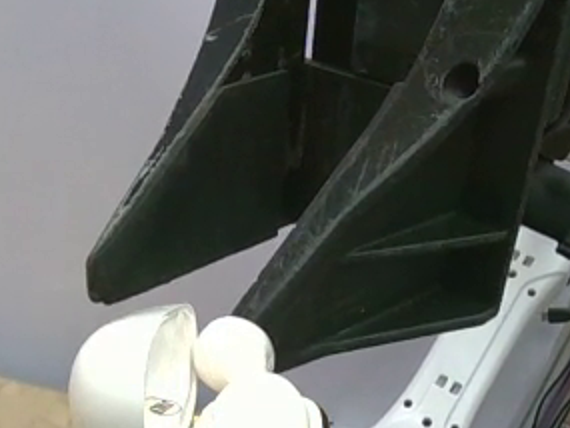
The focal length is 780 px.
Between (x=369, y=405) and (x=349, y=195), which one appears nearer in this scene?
(x=349, y=195)

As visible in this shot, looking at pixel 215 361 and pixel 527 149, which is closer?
pixel 215 361

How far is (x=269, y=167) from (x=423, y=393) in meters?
0.321

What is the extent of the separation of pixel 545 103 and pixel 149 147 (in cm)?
55.8

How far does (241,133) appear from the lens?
21.4 cm

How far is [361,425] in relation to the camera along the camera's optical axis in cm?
82.1

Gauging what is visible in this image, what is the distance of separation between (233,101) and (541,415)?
704 millimetres

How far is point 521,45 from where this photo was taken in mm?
180

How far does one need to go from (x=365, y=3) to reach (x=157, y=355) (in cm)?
13.4

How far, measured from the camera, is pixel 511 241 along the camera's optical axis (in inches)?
7.63

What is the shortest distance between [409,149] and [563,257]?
1.324 feet

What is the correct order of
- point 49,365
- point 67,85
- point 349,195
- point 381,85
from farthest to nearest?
point 49,365
point 67,85
point 381,85
point 349,195

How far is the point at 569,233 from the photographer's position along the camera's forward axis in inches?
20.97

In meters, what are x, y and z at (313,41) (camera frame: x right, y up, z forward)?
(0.008, 0.050, 0.238)

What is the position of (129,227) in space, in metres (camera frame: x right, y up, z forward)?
(-0.038, -0.003, 0.193)

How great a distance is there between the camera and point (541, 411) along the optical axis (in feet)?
2.634

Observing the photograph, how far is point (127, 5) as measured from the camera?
672 mm

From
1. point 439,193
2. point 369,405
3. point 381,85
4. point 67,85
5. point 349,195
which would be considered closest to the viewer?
point 349,195

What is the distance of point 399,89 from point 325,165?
59mm

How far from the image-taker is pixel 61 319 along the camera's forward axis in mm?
745

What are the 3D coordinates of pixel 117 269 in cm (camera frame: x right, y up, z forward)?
(-4.1, -1.4, 19.4)

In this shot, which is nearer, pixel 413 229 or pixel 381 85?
pixel 413 229

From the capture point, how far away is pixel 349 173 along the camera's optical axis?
0.173 m
